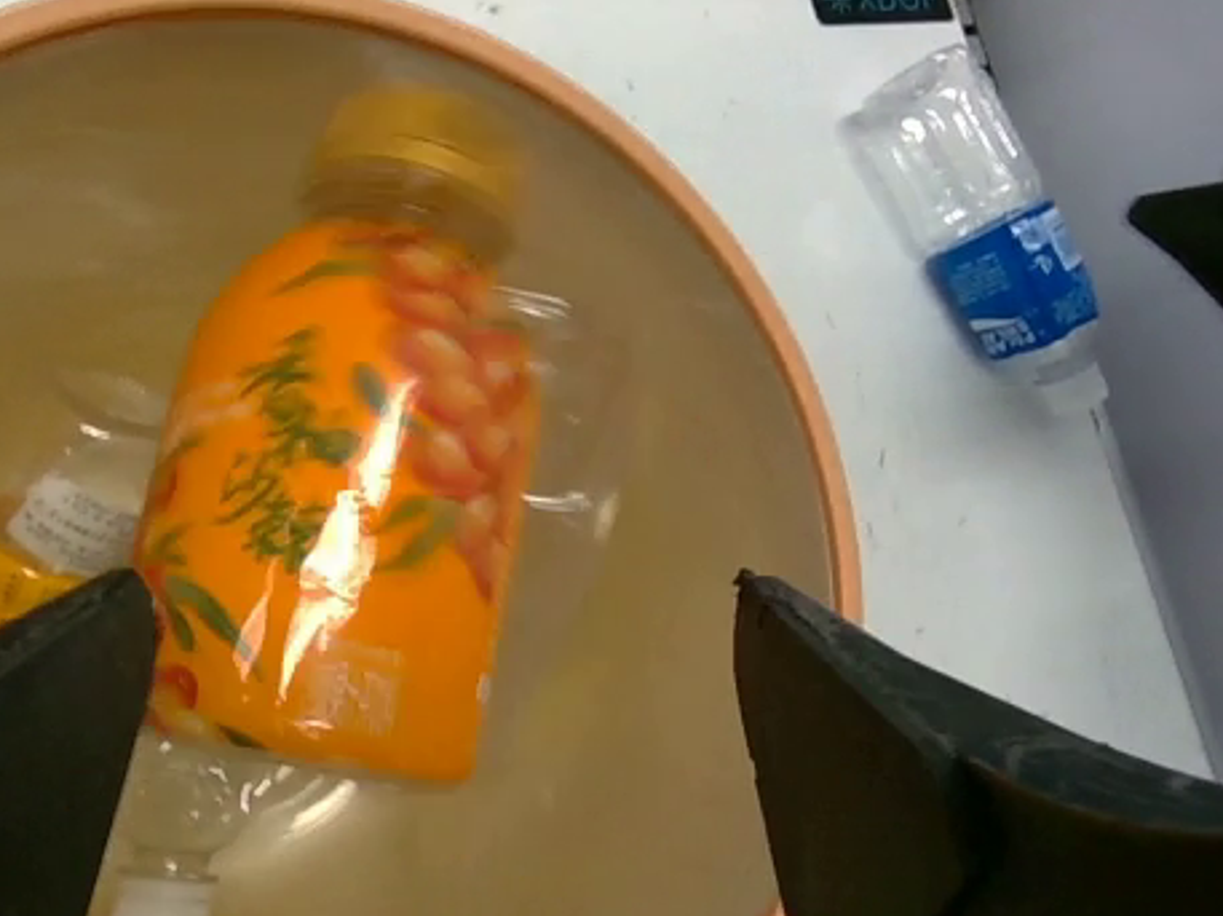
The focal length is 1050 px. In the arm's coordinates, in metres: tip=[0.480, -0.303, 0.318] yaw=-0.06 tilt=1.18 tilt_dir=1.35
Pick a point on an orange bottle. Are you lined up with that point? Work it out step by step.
Orange bottle: pixel (351, 427)
Going straight down, the gripper lands at: (321, 645)
Error right in the image ≈ 0.004 m
Error up in the image ≈ 0.047 m
Image right, in the arm's axes = (cos(yaw), sin(yaw)) = (cos(-0.06), sin(-0.06)) = (0.998, -0.060)
Image up, in the arm's axes = (-sin(yaw), cos(yaw)) = (0.060, 0.998)
Move = error right × image right + error up × image up = 0.004 × (0.998, -0.060) + 0.047 × (0.060, 0.998) = (0.007, 0.047) m
Goal = tip + move = (0.480, -0.303) + (0.007, 0.047) = (0.487, -0.256) m
Length of the move = √(0.007² + 0.047²) = 0.048 m
Lined up (within 0.02 m)? 0.048 ≥ 0.02, so no
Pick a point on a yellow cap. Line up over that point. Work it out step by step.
Yellow cap: pixel (424, 127)
Going straight down, the gripper lands at: (321, 645)
Error right in the image ≈ 0.015 m
Error up in the image ≈ 0.116 m
Image right, in the arm's axes = (cos(yaw), sin(yaw)) = (cos(-0.06), sin(-0.06)) = (0.998, -0.060)
Image up, in the arm's axes = (-sin(yaw), cos(yaw)) = (0.060, 0.998)
Move = error right × image right + error up × image up = 0.015 × (0.998, -0.060) + 0.116 × (0.060, 0.998) = (0.022, 0.115) m
Goal = tip + move = (0.480, -0.303) + (0.022, 0.115) = (0.502, -0.188) m
Length of the move = √(0.022² + 0.115²) = 0.117 m
Lined up before moving (within 0.02 m)? 0.117 ≥ 0.02, so no
